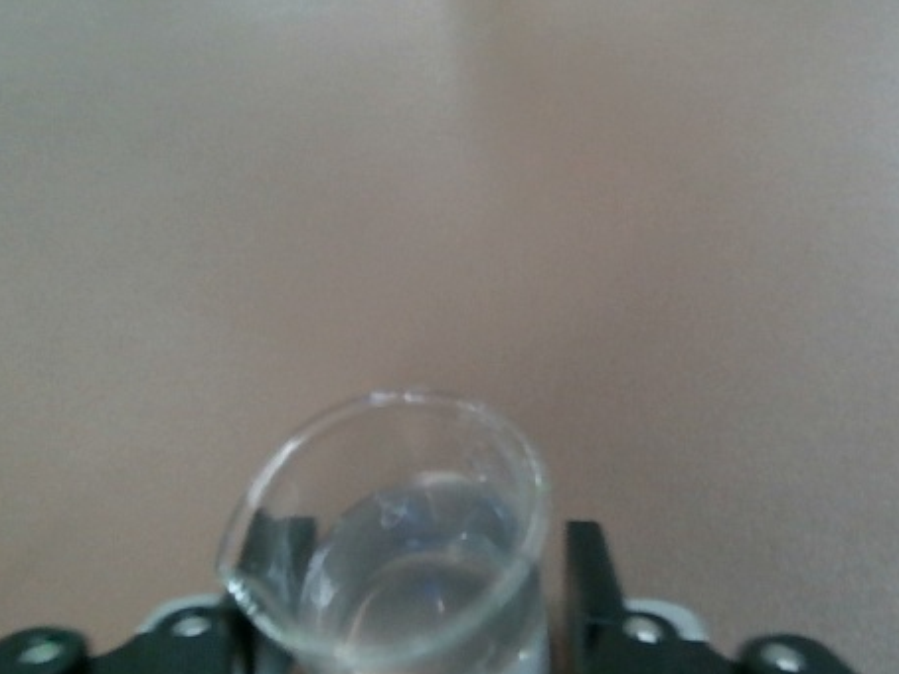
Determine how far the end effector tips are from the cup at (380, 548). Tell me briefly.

Measured at the fingertips, my distance to the cup at (380, 548) is 1.4 cm.

